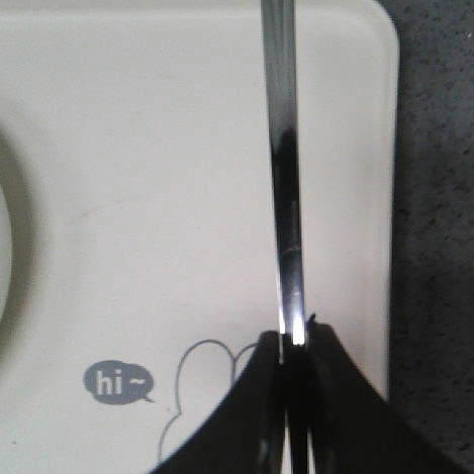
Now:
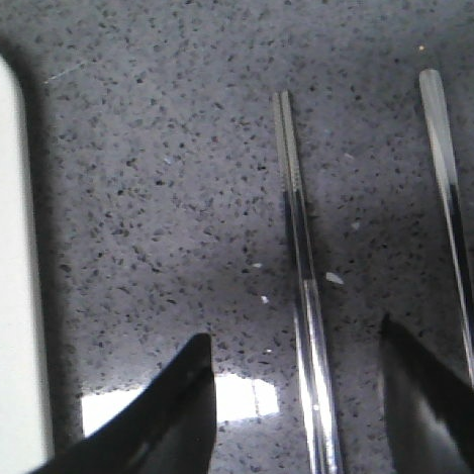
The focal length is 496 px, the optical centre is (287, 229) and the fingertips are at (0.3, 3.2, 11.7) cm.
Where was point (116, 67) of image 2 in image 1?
out of view
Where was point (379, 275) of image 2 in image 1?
out of view
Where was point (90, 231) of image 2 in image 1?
[432, 183]
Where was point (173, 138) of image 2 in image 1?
out of view
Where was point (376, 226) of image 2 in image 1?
out of view
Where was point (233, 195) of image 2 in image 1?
out of view
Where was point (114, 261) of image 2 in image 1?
[453, 214]
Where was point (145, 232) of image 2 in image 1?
out of view
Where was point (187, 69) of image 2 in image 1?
out of view
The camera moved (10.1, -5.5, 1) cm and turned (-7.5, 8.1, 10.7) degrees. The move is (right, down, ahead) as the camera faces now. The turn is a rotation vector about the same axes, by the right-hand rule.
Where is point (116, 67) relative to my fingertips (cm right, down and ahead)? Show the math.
In image 1: out of view, so can't triangulate
Depth by eye ≈ 20.1 cm
Right of the camera = (x − centre x) × depth ÷ focal length = (116 − 287) × 20.1 ÷ 496 = -6.9 cm
Down from the camera = (y − centre y) × depth ÷ focal length = (67 − 229) × 20.1 ÷ 496 = -6.6 cm
Offset = (right, down, depth) − fingertips = (-6.9, -6.6, 20.1) − (0.3, 3.2, 11.7) = (-7.2, -9.8, 8.4) cm
Between the fingers? no
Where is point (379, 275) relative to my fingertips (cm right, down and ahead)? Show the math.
In image 1: out of view, so can't triangulate
Depth by eye ≈ 19.4 cm
Right of the camera = (x − centre x) × depth ÷ focal length = (379 − 287) × 19.4 ÷ 496 = 3.6 cm
Down from the camera = (y − centre y) × depth ÷ focal length = (275 − 229) × 19.4 ÷ 496 = 1.8 cm
Offset = (right, down, depth) − fingertips = (3.6, 1.8, 19.4) − (0.3, 3.2, 11.7) = (3.3, -1.4, 7.7) cm
Between the fingers? no
